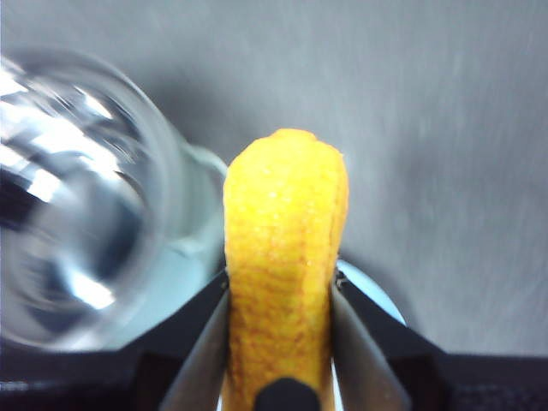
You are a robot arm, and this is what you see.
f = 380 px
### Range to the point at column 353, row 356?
9.6 centimeters

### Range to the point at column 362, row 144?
38.9 centimeters

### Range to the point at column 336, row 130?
39.5 centimeters

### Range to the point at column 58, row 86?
27.9 centimeters

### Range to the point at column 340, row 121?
39.7 centimeters

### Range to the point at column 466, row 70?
40.2 centimeters

